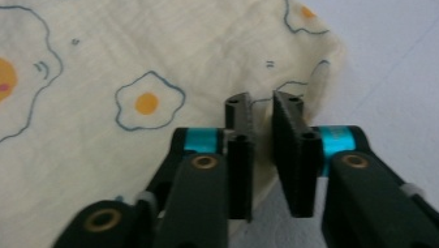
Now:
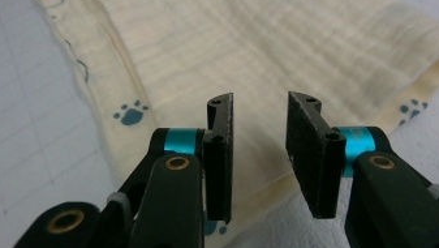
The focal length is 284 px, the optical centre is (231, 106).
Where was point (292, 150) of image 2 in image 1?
on the gripper
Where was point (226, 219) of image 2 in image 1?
on the gripper
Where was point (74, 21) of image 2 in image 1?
out of view
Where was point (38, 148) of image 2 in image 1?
out of view
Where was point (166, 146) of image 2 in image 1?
on the gripper
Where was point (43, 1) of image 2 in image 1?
out of view
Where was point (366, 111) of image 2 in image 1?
hidden
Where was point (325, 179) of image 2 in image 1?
on the gripper
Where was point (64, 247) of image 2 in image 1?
on the gripper
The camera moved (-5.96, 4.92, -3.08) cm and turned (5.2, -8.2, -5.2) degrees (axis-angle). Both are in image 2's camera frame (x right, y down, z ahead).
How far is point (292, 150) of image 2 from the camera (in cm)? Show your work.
In image 1: it moves with the camera, so can't triangulate
Depth ~ 9.3 cm
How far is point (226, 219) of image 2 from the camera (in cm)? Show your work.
In image 1: it moves with the camera, so can't triangulate
Depth ~ 7.7 cm
